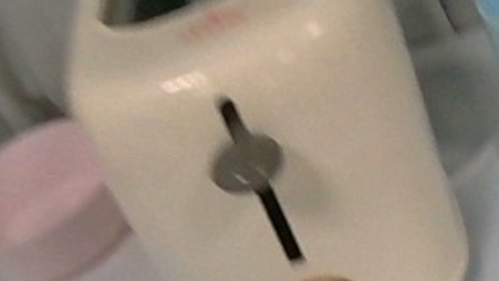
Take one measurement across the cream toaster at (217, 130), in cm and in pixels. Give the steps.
Real size: about 12.1 cm
Endpoints: (104, 169), (411, 64)
Size in pixels = sqrt((411 - 104)^2 + (169 - 64)^2) = 324 px
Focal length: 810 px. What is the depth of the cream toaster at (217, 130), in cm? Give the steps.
Distance from the camera = focal length * real size / size in pixels = 810 * 12.1 / 324 = 30.2 cm
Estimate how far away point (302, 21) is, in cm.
27.4
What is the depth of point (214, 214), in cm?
30.3
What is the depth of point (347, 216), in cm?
30.4
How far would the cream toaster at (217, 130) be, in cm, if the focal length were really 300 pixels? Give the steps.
Distance from the camera = focal length * real size / size in pixels = 300 * 12.1 / 324 = 11.2 cm
